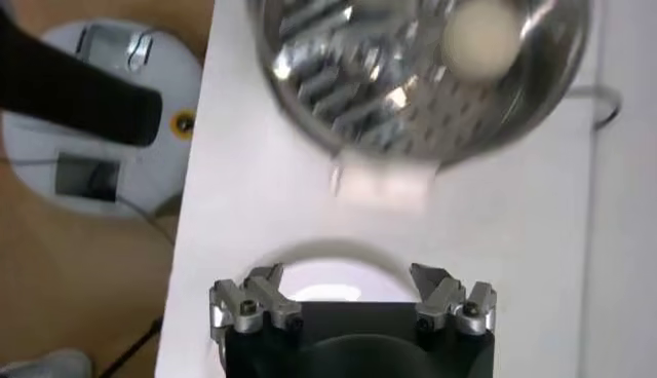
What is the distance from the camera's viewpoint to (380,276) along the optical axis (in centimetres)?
47.0

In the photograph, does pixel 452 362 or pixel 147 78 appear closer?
pixel 452 362

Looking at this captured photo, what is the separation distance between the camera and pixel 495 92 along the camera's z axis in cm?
34.8

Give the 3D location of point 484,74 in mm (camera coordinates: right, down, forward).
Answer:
(152, -116, 335)

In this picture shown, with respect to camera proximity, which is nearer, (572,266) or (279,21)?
(279,21)

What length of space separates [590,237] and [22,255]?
1552 millimetres

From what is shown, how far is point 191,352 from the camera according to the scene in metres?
0.444

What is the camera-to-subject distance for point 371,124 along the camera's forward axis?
339 millimetres

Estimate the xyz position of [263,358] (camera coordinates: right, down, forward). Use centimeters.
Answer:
(-2.6, 6.3, 12.5)

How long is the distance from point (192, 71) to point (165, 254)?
620 millimetres

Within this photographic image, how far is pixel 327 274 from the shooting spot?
456 millimetres

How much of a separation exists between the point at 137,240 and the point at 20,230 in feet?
1.232

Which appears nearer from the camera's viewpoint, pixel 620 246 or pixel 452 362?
pixel 452 362

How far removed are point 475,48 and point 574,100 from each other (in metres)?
0.295

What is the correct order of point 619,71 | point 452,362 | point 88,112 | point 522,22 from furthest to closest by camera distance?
point 88,112 > point 619,71 > point 522,22 > point 452,362

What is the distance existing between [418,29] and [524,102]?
12.9cm

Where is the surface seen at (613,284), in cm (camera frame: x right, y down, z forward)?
(40.6, 13.5, 48.1)

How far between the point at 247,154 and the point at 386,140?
21.7cm

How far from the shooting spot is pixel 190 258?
0.453 meters

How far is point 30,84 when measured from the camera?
25.55 inches

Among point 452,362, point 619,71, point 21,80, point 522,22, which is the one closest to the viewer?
point 452,362

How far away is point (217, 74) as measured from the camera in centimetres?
47.5

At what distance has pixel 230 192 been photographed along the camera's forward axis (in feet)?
1.521
